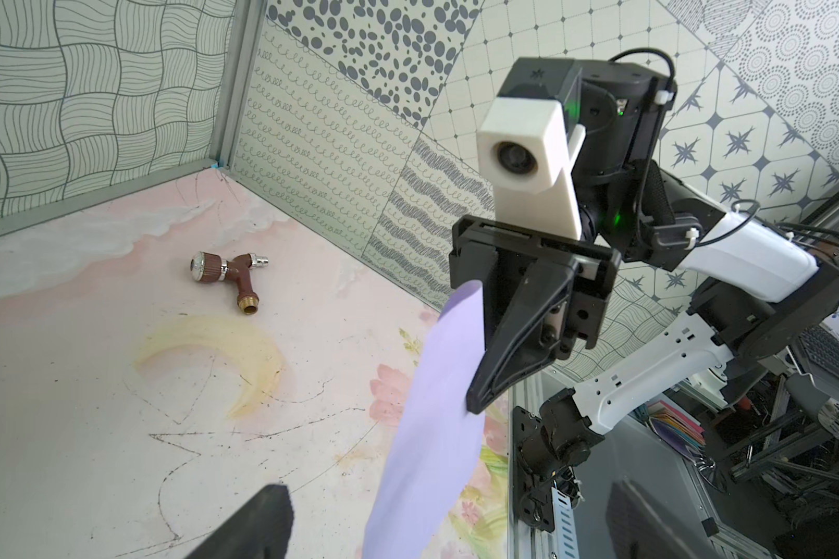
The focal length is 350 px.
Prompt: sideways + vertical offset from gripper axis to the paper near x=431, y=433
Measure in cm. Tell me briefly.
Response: Move the gripper 0.8 cm left and 2.3 cm down.

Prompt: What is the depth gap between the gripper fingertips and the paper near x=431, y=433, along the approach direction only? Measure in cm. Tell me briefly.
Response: Roughly 4.6 cm.

